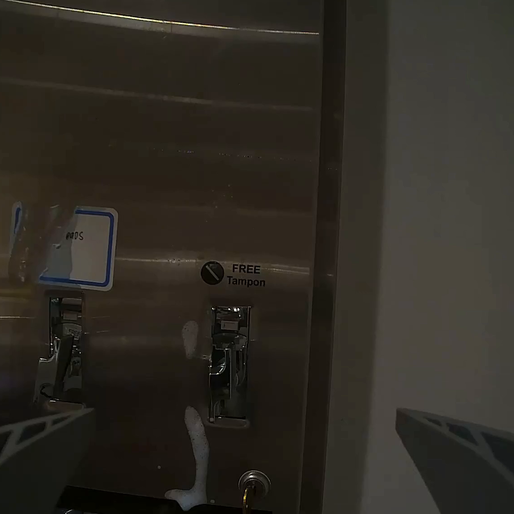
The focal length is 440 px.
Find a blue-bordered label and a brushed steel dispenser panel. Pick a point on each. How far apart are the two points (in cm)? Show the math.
Blue-bordered label: at (75, 245), depth ≈ 31.3 cm
Brushed steel dispenser panel: at (145, 135), depth ≈ 30.1 cm
Gap across the image ≈ 9.3 cm
Depth gap = 31.3 - 30.1 = 1.2 cm
Straight-line distance = √(gap across the image² + depth gap²) = √(9.3² + 1.2²) = 9.4 cm
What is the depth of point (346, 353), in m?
0.353
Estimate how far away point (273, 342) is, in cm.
30.2
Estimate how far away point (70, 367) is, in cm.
32.1
